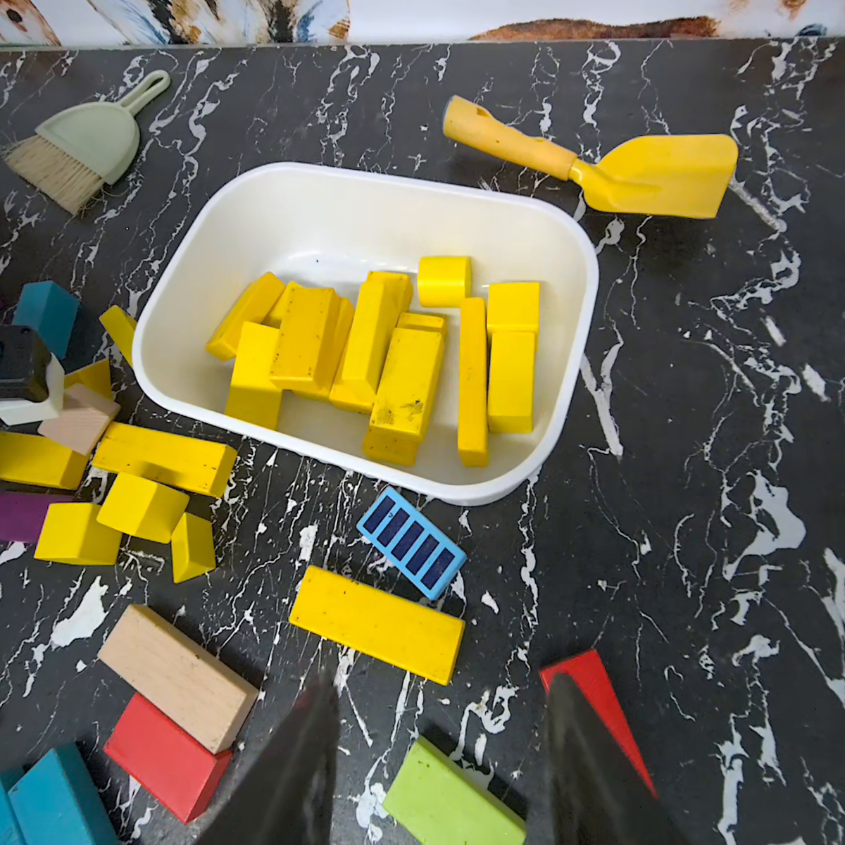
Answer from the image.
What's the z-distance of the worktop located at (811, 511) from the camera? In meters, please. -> 0.247 m
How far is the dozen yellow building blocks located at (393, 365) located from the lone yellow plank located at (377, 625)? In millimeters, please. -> 133 mm
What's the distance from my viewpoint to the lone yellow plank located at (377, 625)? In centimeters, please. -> 24.6 cm
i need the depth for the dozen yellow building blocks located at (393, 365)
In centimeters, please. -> 27.7 cm
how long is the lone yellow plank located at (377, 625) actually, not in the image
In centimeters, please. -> 9.0 cm
